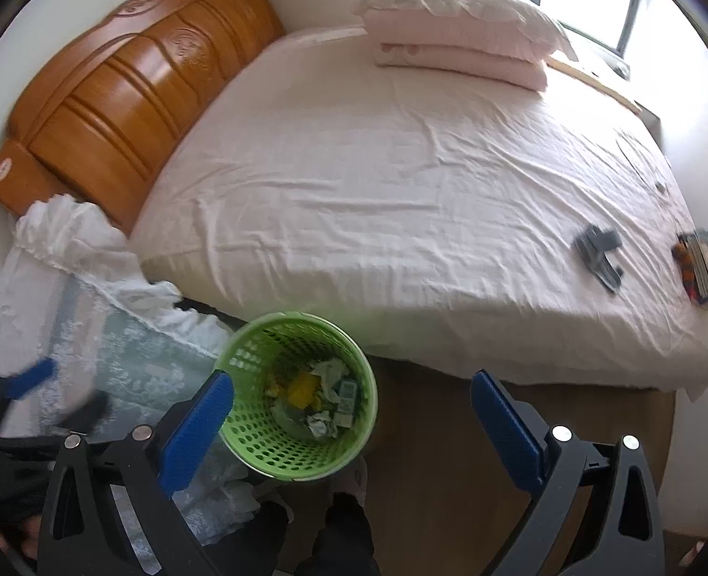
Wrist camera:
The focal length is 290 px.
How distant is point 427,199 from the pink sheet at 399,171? 0.098m
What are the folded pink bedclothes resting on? On the bed
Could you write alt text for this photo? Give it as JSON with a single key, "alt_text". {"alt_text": "A bedroom seen from above, with a bed covered in a pale sheet, a carved wooden headboard, a green basket of rubbish and dark gripper fingers with blue pads in the foreground."}
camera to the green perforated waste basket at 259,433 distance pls 0.481m
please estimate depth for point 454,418 0.831m
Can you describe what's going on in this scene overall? This is a bedroom viewed from above, with a large bed covered in a pale pinkish sheet and a brown wooden headboard. A green basket holding rubbish sits beside the bed, near a piece of furniture draped in lacy, sheer fabric. Two dark gripper fingers with blue pads reach in from the bottom, and someone's dark-clothed legs are visible below the basket.
